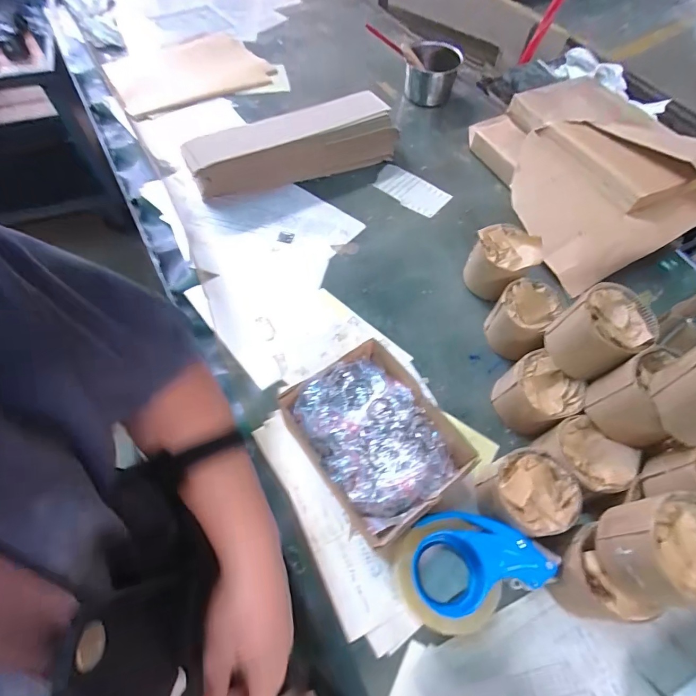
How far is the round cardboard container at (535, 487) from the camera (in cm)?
47.2
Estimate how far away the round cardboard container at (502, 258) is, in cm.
64.3
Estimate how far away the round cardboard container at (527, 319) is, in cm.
59.5
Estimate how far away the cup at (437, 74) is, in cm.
93.3
